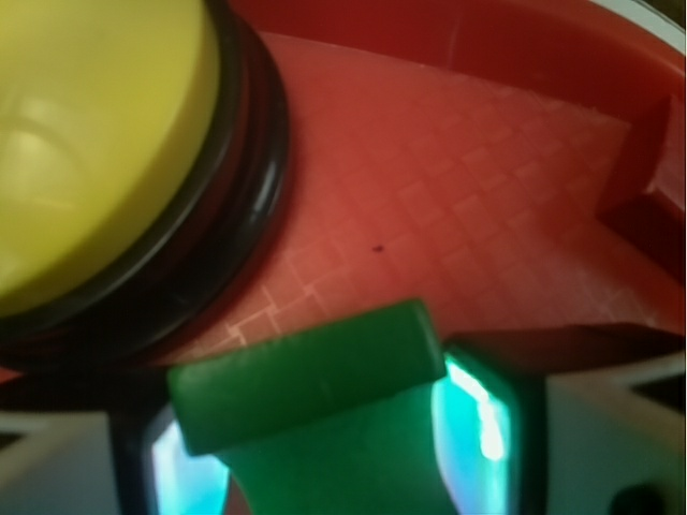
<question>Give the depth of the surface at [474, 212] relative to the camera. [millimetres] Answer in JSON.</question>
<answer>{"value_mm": 74}</answer>
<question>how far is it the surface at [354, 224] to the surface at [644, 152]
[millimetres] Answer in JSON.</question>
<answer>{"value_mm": 61}</answer>
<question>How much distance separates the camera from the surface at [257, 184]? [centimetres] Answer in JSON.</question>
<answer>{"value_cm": 6.4}</answer>
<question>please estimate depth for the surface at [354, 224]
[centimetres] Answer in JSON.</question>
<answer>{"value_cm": 7.5}</answer>
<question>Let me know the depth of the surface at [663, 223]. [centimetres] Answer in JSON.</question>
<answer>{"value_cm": 6.1}</answer>
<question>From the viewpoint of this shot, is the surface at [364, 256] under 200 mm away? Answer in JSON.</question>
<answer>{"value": true}</answer>
